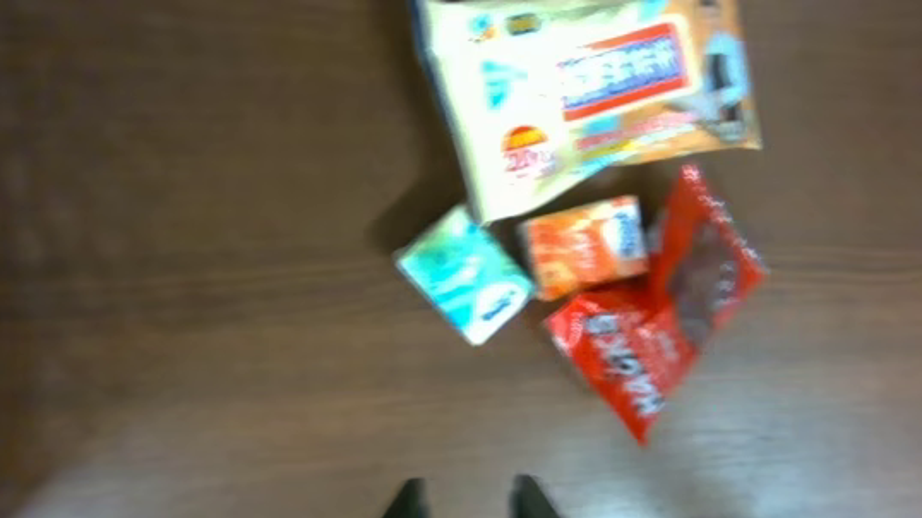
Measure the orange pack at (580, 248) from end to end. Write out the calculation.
Physical size ≈ 7.7 cm
Endpoints: (529, 262), (640, 233)
Size in the image = √((640 − 529)² + (262 − 233)²) = 115 px
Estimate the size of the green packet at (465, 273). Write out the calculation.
Physical size ≈ 7.5 cm
Endpoints: (427, 231), (507, 321)
Size in the image = √((507 − 427)² + (321 − 231)²) = 120 px
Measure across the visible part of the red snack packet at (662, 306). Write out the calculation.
Physical size ≈ 14.7 cm
Endpoints: (592, 385), (733, 228)
Size in the image = √((733 − 592)² + (385 − 228)²) = 211 px
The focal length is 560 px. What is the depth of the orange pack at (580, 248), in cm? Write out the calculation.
Distance from the camera = focal length × physical size / size in the image = 560 × 7.7 / 115 = 37.5 cm
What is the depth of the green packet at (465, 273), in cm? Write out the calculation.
Distance from the camera = focal length × physical size / size in the image = 560 × 7.5 / 120 = 35.0 cm
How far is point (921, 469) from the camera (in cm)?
47.6
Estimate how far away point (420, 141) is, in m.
0.355
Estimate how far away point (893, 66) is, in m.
0.432
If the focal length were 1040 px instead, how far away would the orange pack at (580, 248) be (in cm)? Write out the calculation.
Distance from the camera = focal length × physical size / size in the image = 1040 × 7.7 / 115 = 69.6 cm
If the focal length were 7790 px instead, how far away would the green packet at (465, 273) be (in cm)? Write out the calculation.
Distance from the camera = focal length × physical size / size in the image = 7790 × 7.5 / 120 = 486.9 cm
